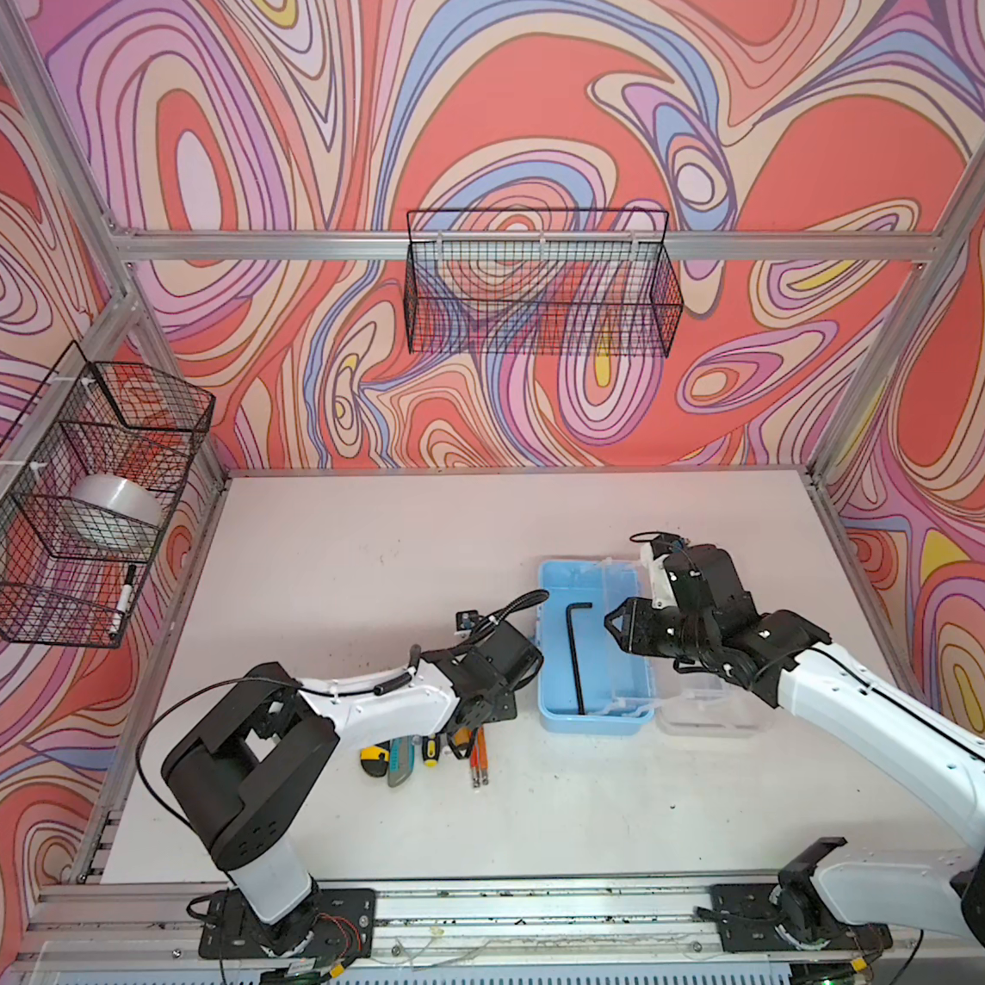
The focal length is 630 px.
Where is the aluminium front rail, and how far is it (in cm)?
(603, 946), 73.7 cm
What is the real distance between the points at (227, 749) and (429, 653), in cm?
23.0
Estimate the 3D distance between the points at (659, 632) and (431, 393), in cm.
64.3
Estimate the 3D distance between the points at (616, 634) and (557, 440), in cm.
54.7
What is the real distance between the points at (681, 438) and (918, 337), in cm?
40.6
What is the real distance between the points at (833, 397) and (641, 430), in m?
0.349
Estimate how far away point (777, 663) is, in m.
0.559
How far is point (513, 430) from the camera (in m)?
1.219
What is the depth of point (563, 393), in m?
1.156
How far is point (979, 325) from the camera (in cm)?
86.8
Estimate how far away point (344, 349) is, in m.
1.082
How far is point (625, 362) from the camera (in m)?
1.115
